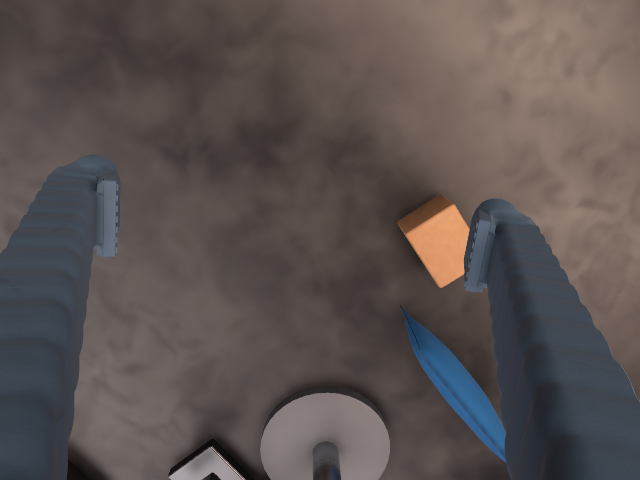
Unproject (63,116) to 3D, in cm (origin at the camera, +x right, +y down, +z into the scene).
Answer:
(-18.4, -8.9, 38.5)

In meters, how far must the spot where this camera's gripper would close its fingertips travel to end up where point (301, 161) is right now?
0.107

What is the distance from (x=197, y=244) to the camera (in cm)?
41.4

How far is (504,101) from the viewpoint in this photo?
39.1 cm

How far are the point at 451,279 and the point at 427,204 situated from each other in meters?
0.059

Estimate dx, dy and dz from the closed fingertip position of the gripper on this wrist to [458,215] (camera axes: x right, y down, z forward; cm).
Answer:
(10.9, -0.5, 7.2)

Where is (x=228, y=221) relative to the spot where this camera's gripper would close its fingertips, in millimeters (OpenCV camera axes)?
(-57, -2, 107)

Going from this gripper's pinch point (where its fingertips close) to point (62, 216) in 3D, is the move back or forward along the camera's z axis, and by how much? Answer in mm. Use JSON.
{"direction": "back", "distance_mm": 111}

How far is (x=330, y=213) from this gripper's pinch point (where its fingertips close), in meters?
0.110

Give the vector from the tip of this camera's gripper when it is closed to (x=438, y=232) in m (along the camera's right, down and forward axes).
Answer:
(0.095, 0.007, 0.075)

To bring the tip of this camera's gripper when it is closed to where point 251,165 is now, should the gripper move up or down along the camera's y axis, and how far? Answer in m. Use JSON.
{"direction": "up", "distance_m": 0.043}

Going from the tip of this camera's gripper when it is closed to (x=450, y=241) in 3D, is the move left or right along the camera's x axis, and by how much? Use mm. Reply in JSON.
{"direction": "right", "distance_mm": 104}

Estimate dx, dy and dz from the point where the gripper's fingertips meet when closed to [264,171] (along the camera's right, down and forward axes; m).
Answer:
(-0.029, -0.039, 0.098)

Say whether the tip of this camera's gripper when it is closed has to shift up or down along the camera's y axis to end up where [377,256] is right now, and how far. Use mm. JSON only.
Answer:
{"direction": "down", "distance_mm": 25}

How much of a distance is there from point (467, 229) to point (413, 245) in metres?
0.039

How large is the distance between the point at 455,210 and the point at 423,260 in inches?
1.64

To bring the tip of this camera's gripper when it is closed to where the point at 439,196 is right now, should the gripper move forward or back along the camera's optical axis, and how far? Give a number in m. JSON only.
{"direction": "forward", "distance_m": 0.100}

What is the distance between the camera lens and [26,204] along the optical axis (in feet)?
1.319

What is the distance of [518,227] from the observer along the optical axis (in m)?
0.270

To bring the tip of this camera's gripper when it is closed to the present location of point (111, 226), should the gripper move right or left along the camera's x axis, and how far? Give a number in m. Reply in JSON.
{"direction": "left", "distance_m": 0.087}
